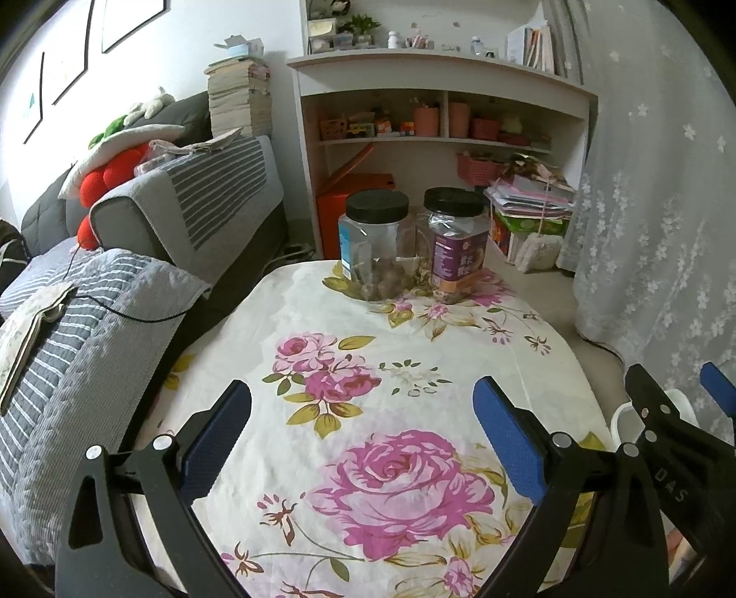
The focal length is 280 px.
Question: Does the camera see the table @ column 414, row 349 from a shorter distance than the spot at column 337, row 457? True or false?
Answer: False

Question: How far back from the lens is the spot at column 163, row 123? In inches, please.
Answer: I'd say 29.1 in.

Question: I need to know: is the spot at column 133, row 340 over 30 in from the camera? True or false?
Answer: False

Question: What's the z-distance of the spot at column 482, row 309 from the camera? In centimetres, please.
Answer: About 43.3 cm.

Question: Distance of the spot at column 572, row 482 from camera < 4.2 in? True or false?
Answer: True

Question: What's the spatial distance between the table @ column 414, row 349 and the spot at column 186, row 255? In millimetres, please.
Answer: 521 mm

